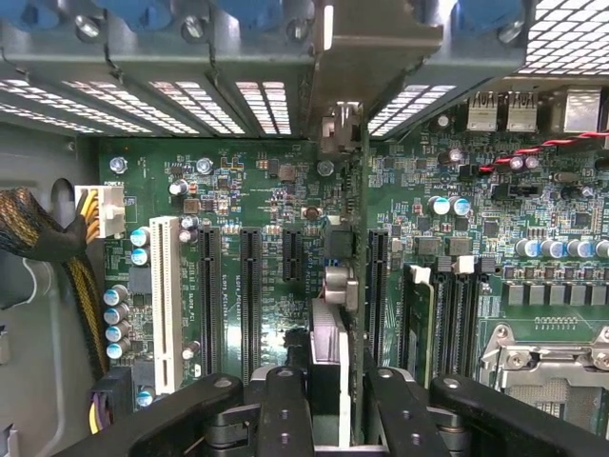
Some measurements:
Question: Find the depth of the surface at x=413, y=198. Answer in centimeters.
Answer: About 18 cm

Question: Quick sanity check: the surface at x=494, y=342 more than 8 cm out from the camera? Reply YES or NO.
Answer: YES

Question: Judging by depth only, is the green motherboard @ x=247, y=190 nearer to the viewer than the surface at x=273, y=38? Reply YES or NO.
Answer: NO

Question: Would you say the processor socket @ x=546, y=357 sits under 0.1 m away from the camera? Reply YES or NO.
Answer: NO

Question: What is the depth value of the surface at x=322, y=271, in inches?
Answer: About 7 in

